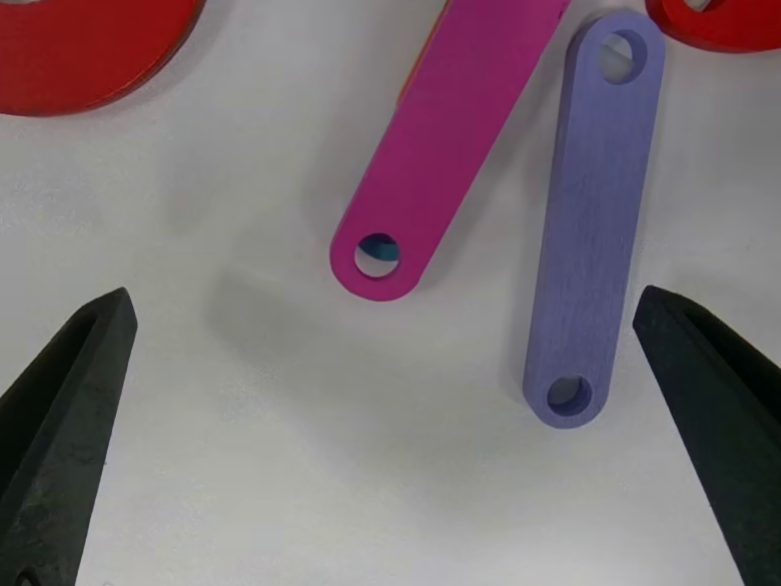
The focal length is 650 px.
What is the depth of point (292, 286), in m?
0.144
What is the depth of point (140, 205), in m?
0.138
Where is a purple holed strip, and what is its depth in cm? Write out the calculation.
Location: (592, 220)
Edge pixels: (545, 212), (637, 224)
Span in the image = √((637 − 545)² + (224 − 212)²) = 93 px
True span ≈ 2.0 cm
Distance = focal length × true span ÷ span in the image = 650 × 2.0 ÷ 93 = 14.0 cm
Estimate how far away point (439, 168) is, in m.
0.129
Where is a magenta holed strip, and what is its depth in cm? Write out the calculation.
Location: (448, 129)
Edge pixels: (397, 100), (490, 149)
Span in the image = √((490 − 397)² + (149 − 100)²) = 105 px
True span ≈ 2.1 cm
Distance = focal length × true span ÷ span in the image = 650 × 2.1 ÷ 105 = 13.0 cm
